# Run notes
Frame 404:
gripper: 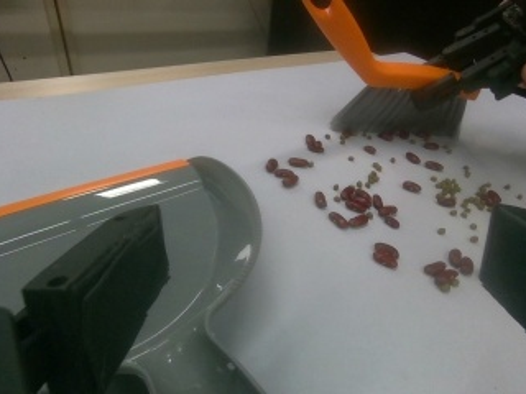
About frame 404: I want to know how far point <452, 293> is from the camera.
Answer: approx. 20.1 cm
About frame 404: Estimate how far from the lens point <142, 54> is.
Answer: approx. 144.6 cm
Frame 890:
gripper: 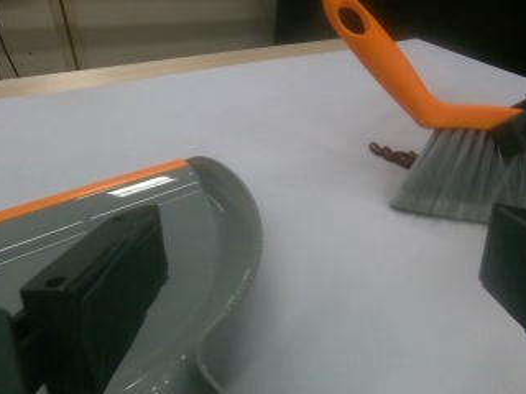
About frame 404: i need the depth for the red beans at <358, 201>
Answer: approx. 25.8 cm
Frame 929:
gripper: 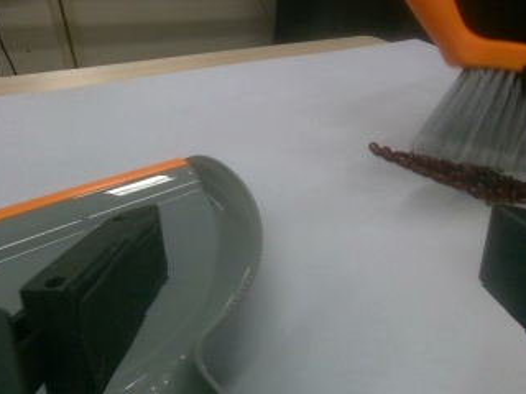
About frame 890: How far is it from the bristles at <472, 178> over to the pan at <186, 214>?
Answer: approx. 19.0 cm
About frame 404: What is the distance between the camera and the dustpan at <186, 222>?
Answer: approx. 22.1 cm
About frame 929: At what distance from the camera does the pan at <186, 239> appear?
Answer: approx. 19.9 cm
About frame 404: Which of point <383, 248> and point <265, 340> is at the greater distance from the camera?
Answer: point <383, 248>
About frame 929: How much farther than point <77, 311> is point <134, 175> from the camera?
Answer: approx. 17.5 cm
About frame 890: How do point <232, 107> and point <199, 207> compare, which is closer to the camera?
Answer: point <199, 207>
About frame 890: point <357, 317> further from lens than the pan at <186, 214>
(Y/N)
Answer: N
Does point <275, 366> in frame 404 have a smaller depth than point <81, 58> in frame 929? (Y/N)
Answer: Y
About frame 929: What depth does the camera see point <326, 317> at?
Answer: approx. 17.0 cm
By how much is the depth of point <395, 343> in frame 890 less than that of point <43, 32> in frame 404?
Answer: 104.9 cm
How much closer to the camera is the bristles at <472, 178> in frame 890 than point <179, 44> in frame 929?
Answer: 126.5 cm
